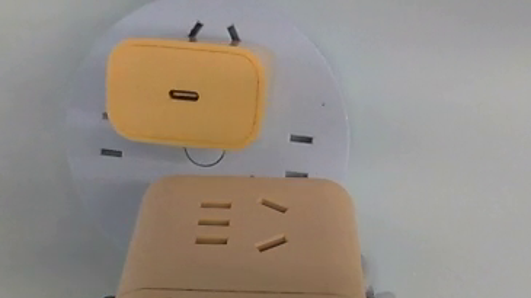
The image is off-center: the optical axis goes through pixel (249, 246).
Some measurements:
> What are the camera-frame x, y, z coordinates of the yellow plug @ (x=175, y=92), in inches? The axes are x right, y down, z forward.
[-0.7, -1.5, 6.0]
